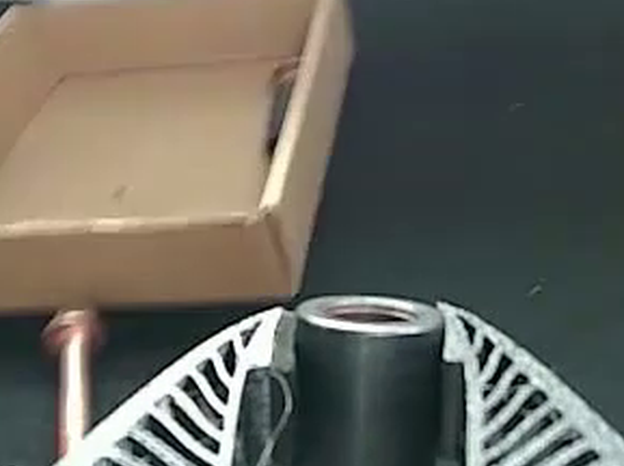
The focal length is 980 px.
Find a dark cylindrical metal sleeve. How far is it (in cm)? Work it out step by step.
Location: (363, 460)
Opposite edges: (293, 450), (438, 458)
Size in pixels = sqrt((438 - 293)^2 + (458 - 450)^2) = 145 px
Real size: about 1.8 cm
Depth = focal length * real size / size in pixels = 980 * 1.8 / 145 = 12.2 cm
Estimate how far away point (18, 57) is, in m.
0.460
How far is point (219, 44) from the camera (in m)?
0.473
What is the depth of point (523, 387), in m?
0.114
